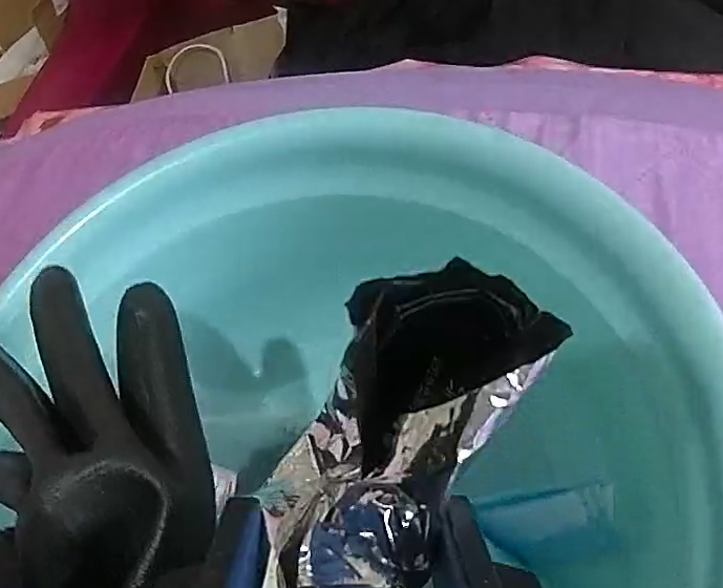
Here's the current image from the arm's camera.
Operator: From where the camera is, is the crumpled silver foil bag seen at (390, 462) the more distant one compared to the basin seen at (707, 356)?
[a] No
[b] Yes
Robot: [a]
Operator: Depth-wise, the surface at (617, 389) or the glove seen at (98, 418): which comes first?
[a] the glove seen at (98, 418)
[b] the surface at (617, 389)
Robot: [a]
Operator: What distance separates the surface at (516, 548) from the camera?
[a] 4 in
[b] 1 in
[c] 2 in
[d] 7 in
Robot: [d]
